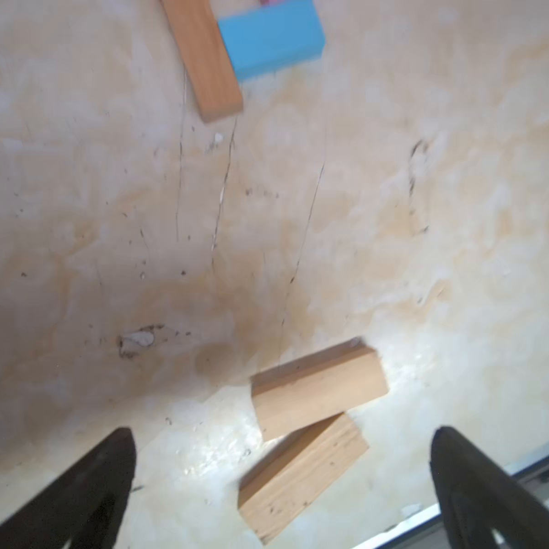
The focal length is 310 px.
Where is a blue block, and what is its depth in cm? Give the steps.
Location: (272, 37)
Endpoints: (227, 51), (320, 23)
Span in the image = √((320 - 227)² + (51 - 23)²) = 97 px
True span ≈ 5.7 cm
Distance from the camera = focal length · true span / span in the image = 310 · 5.7 / 97 = 18.2 cm
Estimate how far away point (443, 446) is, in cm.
8.8
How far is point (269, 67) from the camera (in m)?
0.185
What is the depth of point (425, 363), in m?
0.194
